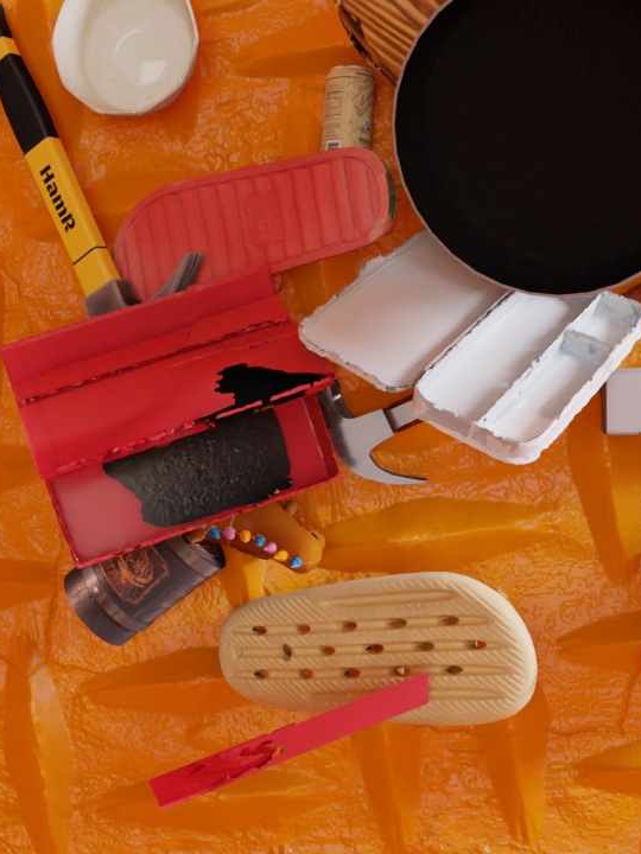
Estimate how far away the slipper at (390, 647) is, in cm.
85.0
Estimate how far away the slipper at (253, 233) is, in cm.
85.7
